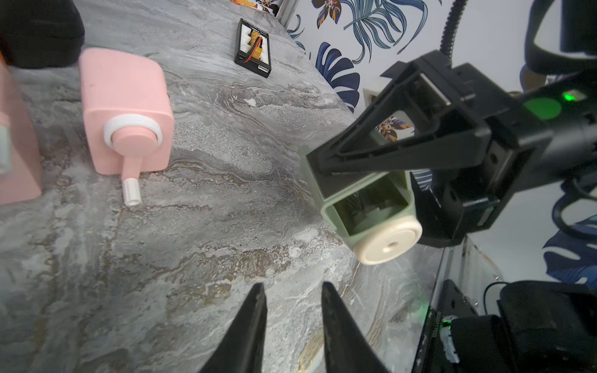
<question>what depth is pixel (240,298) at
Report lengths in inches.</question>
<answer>About 7.3 in from the camera.</answer>
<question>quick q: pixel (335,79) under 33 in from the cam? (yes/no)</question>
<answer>Yes.</answer>
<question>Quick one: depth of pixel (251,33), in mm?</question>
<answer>About 426 mm.</answer>
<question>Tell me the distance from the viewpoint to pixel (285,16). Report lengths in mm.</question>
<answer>Around 669 mm.</answer>
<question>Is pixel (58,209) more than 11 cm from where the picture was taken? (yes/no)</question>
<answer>Yes.</answer>
